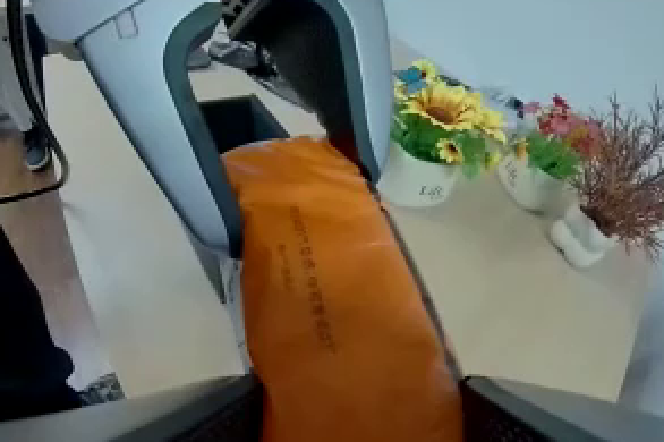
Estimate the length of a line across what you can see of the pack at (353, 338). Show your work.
True size ≈ 5.7 cm
Endpoints: (245, 347), (440, 332)
Size in pixels = √((440 - 245)² + (347 - 332)²) = 196 px
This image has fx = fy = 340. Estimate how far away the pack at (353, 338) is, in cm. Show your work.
Distance from the camera = focal length · true size / size in pixels = 340 · 5.7 / 196 = 9.9 cm
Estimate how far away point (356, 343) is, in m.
0.094
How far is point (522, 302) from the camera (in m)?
0.436
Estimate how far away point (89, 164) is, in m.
0.360
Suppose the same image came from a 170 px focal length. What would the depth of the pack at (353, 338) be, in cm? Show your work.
Distance from the camera = focal length · true size / size in pixels = 170 · 5.7 / 196 = 4.9 cm
